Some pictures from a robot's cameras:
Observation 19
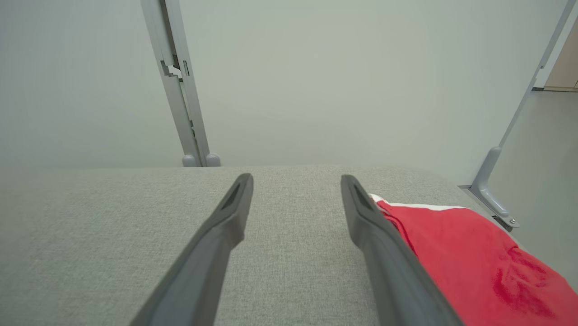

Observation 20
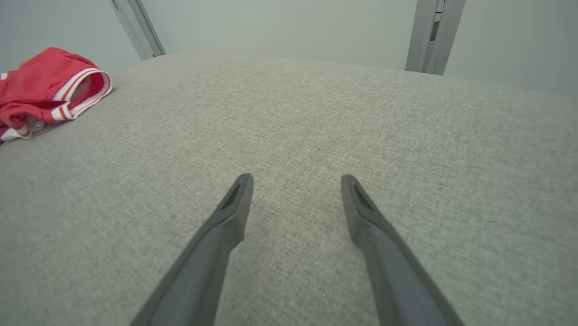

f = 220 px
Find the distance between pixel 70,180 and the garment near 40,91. 18.5 cm.
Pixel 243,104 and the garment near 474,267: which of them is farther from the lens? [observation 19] Pixel 243,104.
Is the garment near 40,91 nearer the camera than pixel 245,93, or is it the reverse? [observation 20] Pixel 245,93.
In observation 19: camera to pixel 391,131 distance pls 67.1 cm.
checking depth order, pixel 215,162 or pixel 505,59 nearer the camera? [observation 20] Pixel 215,162.
